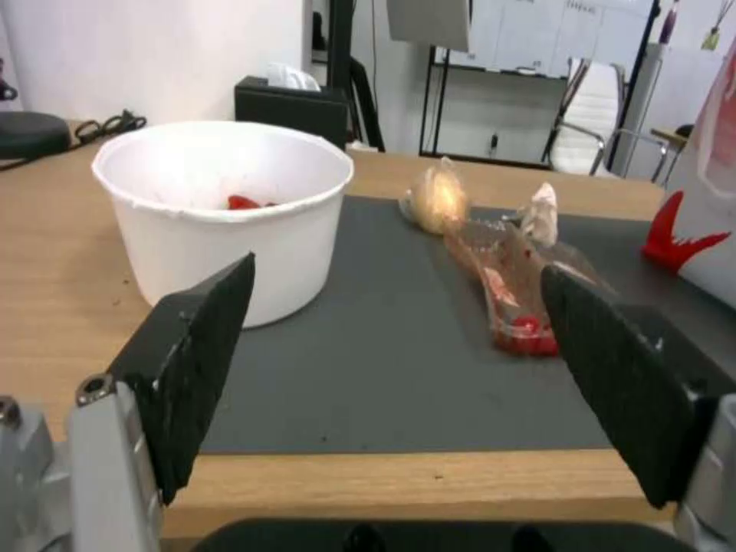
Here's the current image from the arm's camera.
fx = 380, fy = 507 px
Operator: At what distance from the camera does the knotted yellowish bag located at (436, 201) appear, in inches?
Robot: 19.9 inches
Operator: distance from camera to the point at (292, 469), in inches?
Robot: 9.8 inches
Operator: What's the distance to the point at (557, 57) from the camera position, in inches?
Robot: 114.6 inches
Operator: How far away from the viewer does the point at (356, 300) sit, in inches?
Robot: 15.5 inches
